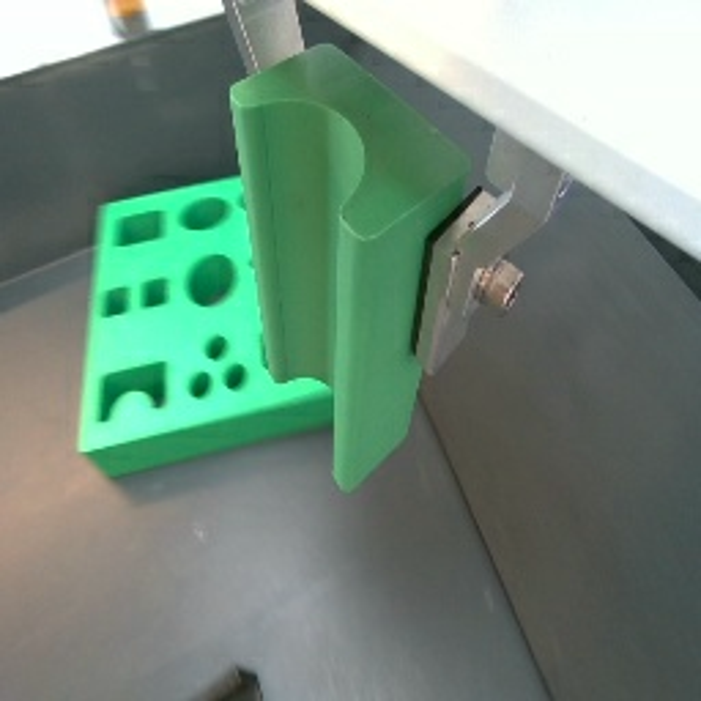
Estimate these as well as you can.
1. I need to know which is nearer the camera, pixel 444,204 or pixel 154,381.
pixel 444,204
2. Measure how far pixel 286,234 and pixel 253,127 are from each other.
~3.0 centimetres
3. From where the camera stands, is pixel 691,297 or pixel 36,264 closer?
pixel 691,297
4. Of pixel 568,403 and pixel 253,127, which is a longer way from the camera?
pixel 568,403
5. What's the camera depth reading for pixel 286,234?
~14.7 centimetres
6. Find the real distance, not the image one, between pixel 154,381 and pixel 444,204.
~37.3 centimetres
